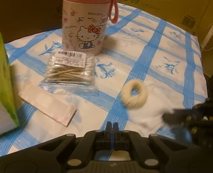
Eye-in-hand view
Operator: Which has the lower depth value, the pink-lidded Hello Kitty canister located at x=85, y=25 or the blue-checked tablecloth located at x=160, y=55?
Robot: It's the pink-lidded Hello Kitty canister.
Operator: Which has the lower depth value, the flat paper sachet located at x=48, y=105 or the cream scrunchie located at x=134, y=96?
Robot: It's the flat paper sachet.
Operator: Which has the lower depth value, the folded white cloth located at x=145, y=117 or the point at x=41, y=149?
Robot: It's the point at x=41, y=149.
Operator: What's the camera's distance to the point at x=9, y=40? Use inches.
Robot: About 9.6 inches from the camera.
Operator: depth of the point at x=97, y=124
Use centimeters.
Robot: Roughly 16.7 centimeters.
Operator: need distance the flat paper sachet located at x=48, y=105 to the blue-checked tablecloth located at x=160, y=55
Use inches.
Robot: It's about 10.5 inches.
